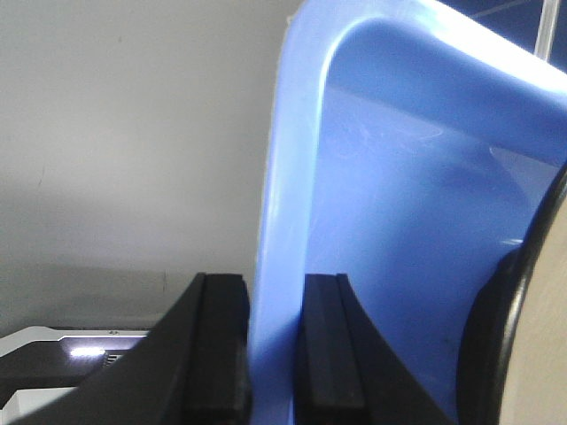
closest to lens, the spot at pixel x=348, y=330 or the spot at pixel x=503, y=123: spot at pixel x=348, y=330
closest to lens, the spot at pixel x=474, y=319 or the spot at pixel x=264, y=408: spot at pixel x=264, y=408
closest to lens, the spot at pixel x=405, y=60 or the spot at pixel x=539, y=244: spot at pixel x=539, y=244
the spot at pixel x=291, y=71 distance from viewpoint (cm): 11.8
